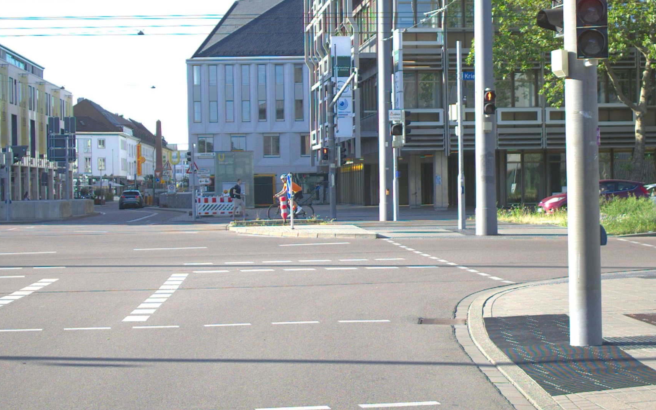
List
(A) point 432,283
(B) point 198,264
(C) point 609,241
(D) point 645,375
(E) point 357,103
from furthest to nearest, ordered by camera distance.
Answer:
1. (E) point 357,103
2. (C) point 609,241
3. (B) point 198,264
4. (A) point 432,283
5. (D) point 645,375

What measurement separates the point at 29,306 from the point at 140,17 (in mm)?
19590

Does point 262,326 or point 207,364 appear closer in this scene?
point 207,364

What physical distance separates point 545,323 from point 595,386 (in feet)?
13.3

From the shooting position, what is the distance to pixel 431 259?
23.0 m

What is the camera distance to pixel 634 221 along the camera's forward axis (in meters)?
30.2

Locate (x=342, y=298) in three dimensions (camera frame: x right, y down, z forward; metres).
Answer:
(0.18, 1.15, 16.16)

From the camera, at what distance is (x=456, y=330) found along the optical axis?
13.0 meters

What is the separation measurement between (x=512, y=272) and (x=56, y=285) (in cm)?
698

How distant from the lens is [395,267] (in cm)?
2161

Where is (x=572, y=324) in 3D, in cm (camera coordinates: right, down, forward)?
(249, 120, 1332)

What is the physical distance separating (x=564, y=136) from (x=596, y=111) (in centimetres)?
207

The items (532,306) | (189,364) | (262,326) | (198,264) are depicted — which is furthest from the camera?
(198,264)

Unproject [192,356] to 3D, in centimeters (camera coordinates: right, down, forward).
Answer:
(-115, 128, 1109)

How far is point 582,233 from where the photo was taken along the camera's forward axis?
2966 centimetres

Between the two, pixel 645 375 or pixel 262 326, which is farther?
pixel 262 326

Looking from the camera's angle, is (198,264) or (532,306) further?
(198,264)

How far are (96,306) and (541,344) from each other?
19.1ft

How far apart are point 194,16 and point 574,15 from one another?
2833 cm

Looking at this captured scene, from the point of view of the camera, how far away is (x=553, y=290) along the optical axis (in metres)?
17.3

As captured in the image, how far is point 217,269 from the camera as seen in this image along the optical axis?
21106 mm

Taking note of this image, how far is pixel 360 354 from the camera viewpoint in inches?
446

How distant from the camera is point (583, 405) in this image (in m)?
8.77
